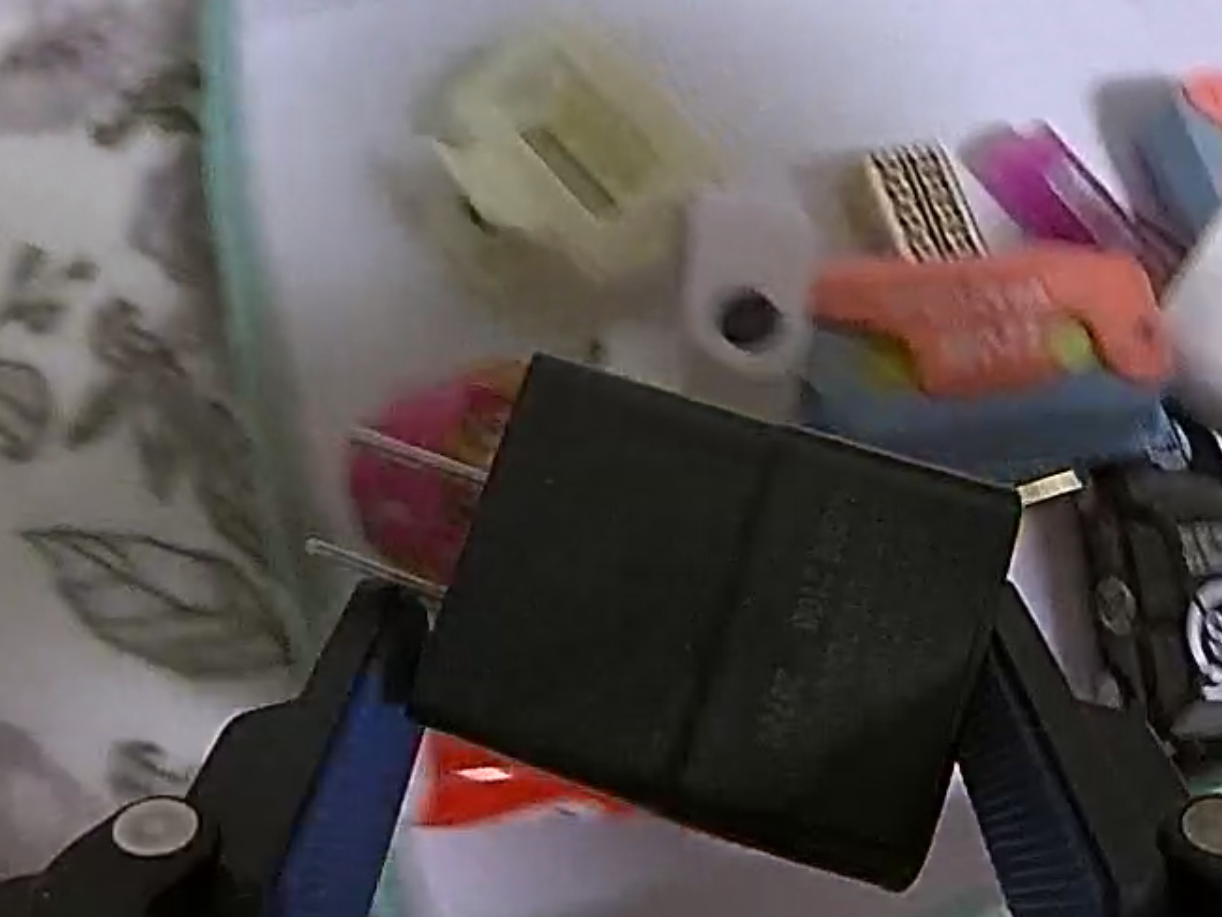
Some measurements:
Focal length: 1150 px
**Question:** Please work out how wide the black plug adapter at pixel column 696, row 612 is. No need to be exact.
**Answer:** about 5 cm

